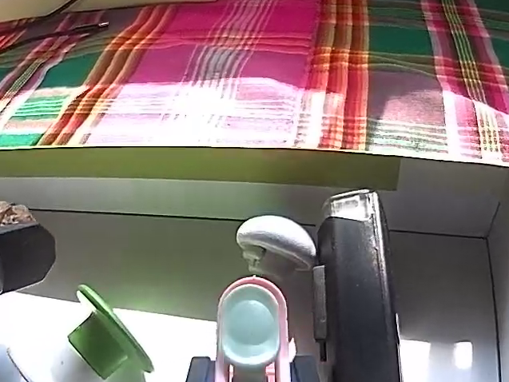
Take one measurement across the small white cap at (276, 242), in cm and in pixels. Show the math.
Physical size ≈ 2.3 cm
Endpoints: (238, 245), (314, 241)
Size in the image = sqrt((314 - 238)^2 + (245 - 241)^2) = 76 px
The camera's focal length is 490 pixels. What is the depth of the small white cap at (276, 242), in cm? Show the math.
Depth = focal length * physical size / size in the image = 490 * 2.3 / 76 = 14.8 cm
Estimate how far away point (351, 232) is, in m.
0.137
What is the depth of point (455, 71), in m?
0.233
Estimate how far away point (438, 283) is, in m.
0.153
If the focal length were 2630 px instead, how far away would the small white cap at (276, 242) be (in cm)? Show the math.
Depth = focal length * physical size / size in the image = 2630 * 2.3 / 76 = 79.6 cm
